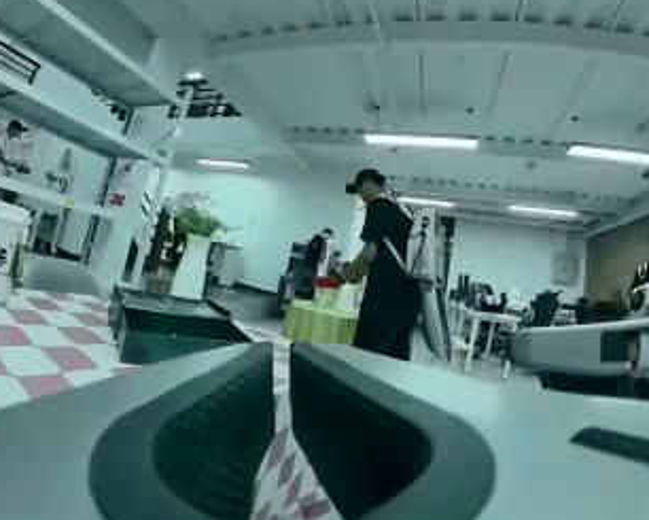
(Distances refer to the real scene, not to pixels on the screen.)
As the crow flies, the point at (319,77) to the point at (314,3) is 1.04 metres.
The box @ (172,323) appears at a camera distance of 0.62 metres.
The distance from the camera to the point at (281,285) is 5.08 metres.
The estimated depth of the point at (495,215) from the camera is 5.67 metres.
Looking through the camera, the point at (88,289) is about 0.94 metres away.
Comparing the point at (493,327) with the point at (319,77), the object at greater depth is the point at (493,327).
